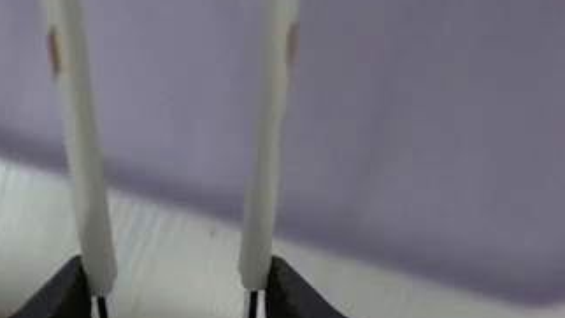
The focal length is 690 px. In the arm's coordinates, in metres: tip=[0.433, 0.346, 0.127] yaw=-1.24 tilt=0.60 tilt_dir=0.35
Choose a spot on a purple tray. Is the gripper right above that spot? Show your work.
Purple tray: pixel (525, 13)
Spot straight below the gripper: (182, 156)
Gap right in the image ≈ 0.119 m
Gap up in the image ≈ 0.051 m
Image right, in the arm's axes = (cos(yaw), sin(yaw)) = (cos(-1.24), sin(-1.24)) = (0.325, -0.946)
Image up, in the arm's axes = (-sin(yaw), cos(yaw)) = (0.946, 0.325)
Move = gap right × image right + gap up × image up = 0.119 × (0.325, -0.946) + 0.051 × (0.946, 0.325) = (0.087, -0.096) m
New position = tip + move = (0.433, 0.346) + (0.087, -0.096) = (0.520, 0.250) m
Length of the move = √(0.087² + (-0.096)²) = 0.130 m
Lined up (within 0.02 m)? 0.130 ≥ 0.02, so no
